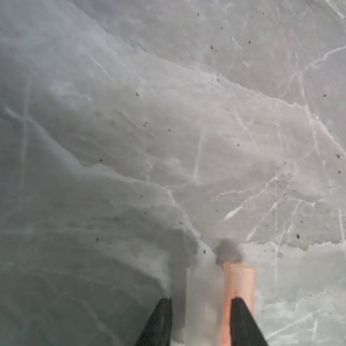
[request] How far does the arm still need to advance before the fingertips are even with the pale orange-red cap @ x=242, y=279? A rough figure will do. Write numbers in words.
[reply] Thirteen millimetres
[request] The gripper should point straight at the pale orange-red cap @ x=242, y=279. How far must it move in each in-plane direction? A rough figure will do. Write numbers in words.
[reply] Right nineteen millimetres / up four millimetres
